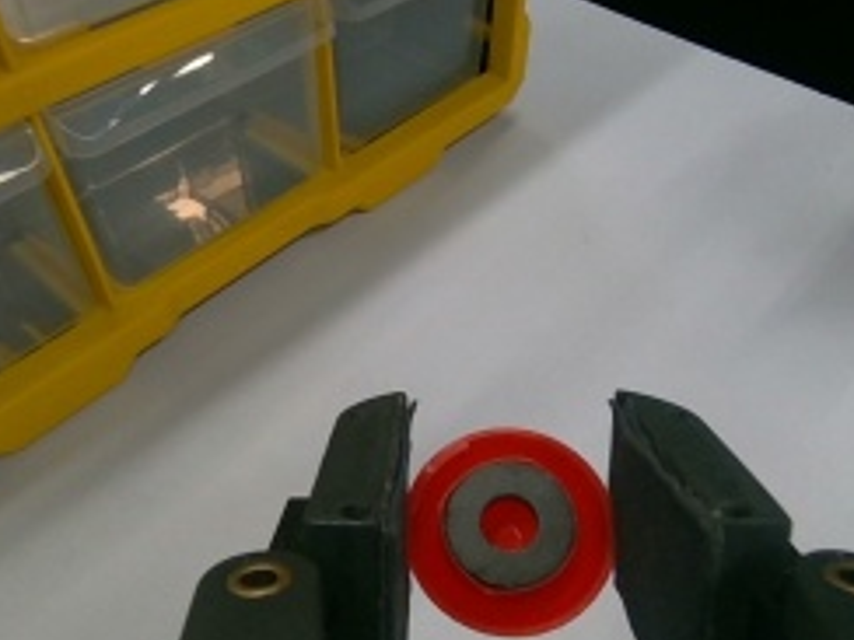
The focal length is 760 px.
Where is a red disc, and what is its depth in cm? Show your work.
Pixel: (516, 613)
Endpoints: (509, 431), (509, 634)
Apparent size = 634 - 431 = 203 px
Physical size ≈ 2.3 cm
Depth = focal length * physical size / apparent size = 760 * 2.3 / 203 = 8.6 cm
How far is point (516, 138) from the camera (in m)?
0.413
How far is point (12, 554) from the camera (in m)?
0.252
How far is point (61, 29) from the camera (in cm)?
22.2
